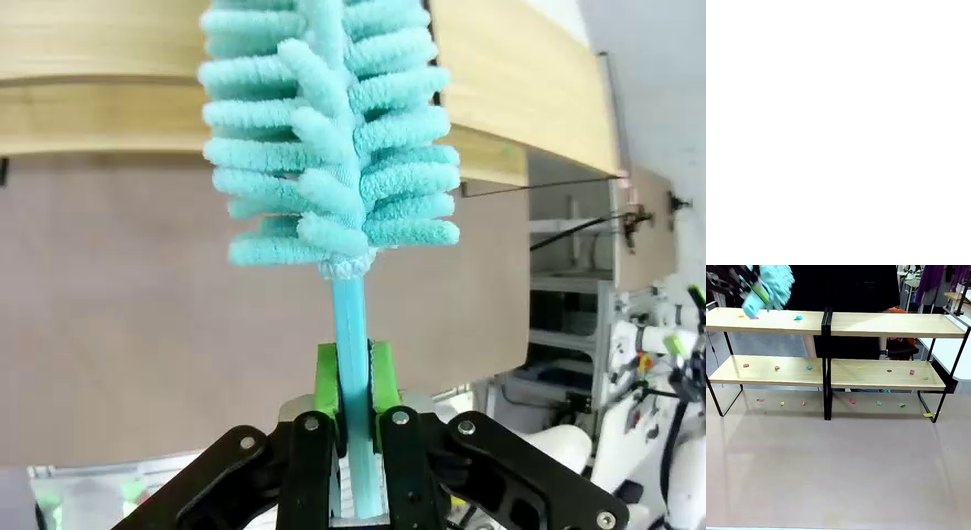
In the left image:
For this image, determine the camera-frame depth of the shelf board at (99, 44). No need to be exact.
~18 centimetres.
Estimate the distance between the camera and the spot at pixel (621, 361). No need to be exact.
~151 centimetres.
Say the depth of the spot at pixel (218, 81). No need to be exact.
~9 centimetres.
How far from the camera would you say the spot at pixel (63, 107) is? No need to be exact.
~31 centimetres.
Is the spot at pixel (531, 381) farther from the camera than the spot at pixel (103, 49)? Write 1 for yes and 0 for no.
1
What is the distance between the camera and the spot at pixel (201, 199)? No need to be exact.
~52 centimetres.
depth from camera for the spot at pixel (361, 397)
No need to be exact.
~12 centimetres.
